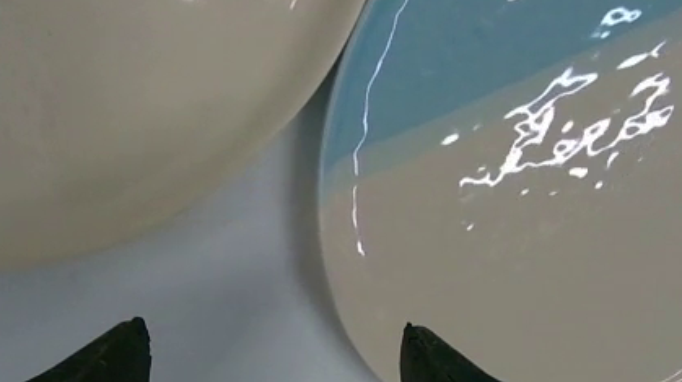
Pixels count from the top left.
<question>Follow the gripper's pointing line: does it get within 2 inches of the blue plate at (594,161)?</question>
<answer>No</answer>
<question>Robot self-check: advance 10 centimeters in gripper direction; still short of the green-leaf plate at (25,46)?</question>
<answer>No</answer>
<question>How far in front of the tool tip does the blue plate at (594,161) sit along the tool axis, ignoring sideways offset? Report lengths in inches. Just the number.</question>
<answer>2.7</answer>
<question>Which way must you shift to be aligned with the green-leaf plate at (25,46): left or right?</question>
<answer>left</answer>
